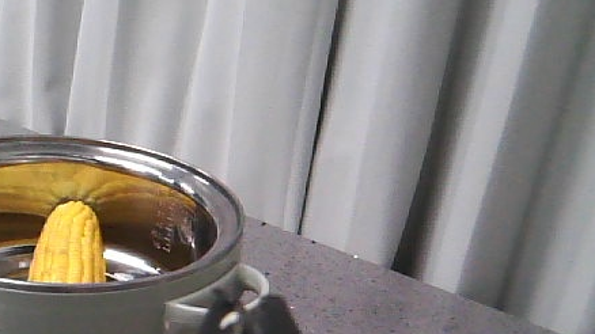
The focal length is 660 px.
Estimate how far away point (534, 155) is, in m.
0.678
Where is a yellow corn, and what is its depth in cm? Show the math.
Pixel: (67, 242)
Endpoints: (37, 241), (102, 241)
Size in pixels = 102 − 37 = 65 px
Actual size ≈ 4.4 cm
Depth = focal length × actual size ÷ size in pixels = 660 × 4.4 ÷ 65 = 44.7 cm
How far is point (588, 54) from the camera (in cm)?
64.7
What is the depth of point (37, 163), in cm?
53.0
